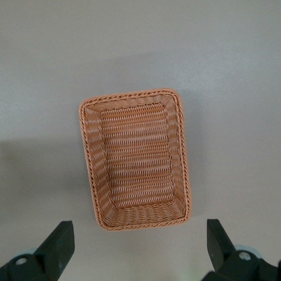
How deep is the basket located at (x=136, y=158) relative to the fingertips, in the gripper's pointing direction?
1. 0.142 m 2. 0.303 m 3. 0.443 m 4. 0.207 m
3

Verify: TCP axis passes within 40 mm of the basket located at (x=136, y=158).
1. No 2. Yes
1

